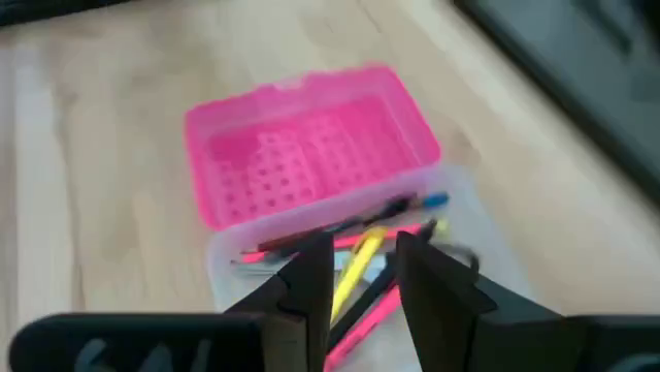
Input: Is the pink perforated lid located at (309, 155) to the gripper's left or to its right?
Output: It's left for the pink perforated lid located at (309, 155).
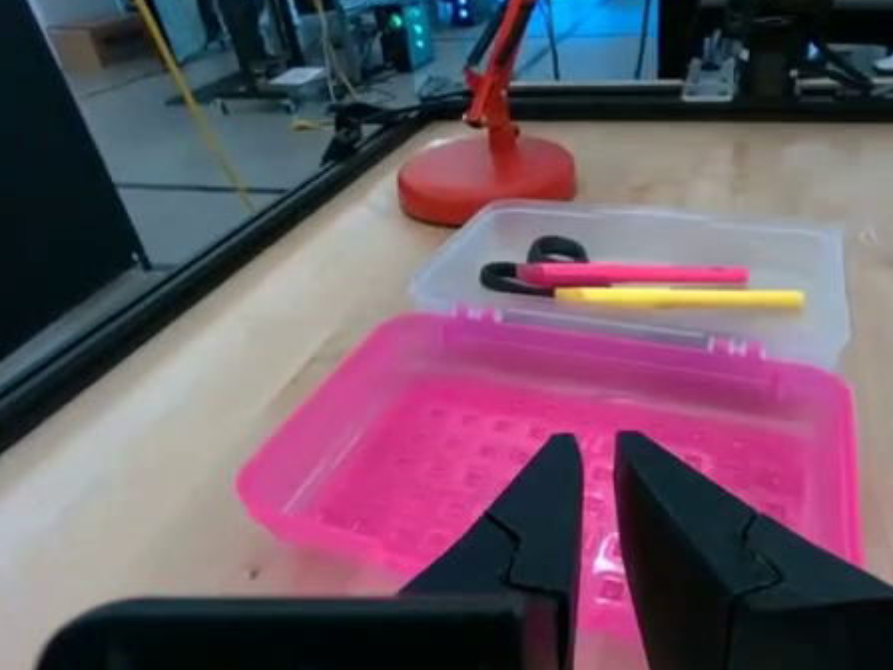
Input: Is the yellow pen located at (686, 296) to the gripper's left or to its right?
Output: It's right for the yellow pen located at (686, 296).
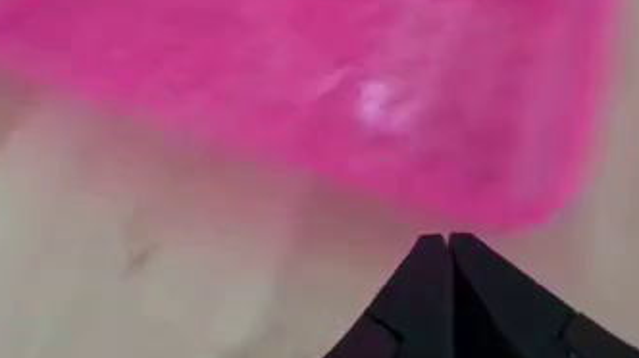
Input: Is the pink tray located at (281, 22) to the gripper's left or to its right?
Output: It's left for the pink tray located at (281, 22).
